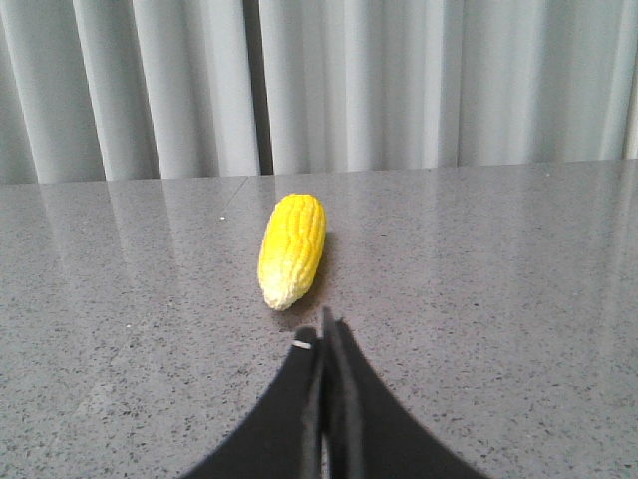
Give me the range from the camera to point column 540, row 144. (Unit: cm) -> Approx. 72.2 centimetres.
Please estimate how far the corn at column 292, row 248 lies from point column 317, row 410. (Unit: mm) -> Approx. 278 millimetres.
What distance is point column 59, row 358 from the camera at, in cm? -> Approx. 31.1 centimetres.
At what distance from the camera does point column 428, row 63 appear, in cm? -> Approx. 67.5 centimetres.
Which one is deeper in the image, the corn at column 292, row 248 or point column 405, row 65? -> Point column 405, row 65.
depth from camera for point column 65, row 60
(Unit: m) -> Approx. 0.718 metres.
